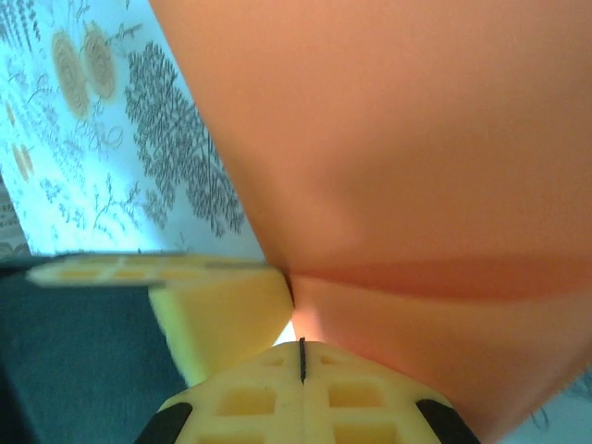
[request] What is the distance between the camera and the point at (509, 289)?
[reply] 2.5 inches.
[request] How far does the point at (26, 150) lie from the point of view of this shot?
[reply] 11.9 inches.
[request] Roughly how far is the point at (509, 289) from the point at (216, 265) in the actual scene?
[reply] 2.9 inches.
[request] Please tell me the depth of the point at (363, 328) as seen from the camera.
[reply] 3.5 inches.
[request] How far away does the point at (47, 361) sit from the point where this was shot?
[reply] 2.8 inches.
